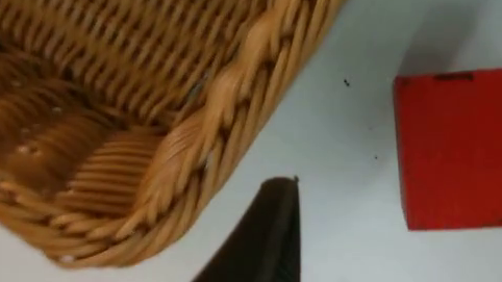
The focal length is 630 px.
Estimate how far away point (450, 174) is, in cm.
19.8
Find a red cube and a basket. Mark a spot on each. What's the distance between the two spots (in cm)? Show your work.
Red cube: at (478, 147), depth ≈ 19.8 cm
Basket: at (297, 1), depth ≈ 19.2 cm
Gap across the image ≈ 7.2 cm
Depth gap = 19.8 − 19.2 = 0.6 cm
Total distance = √(gap across the image² + depth gap²) = √(7.2² + 0.6²) = 7.2 cm
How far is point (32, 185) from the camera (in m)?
0.20
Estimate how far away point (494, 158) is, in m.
0.20
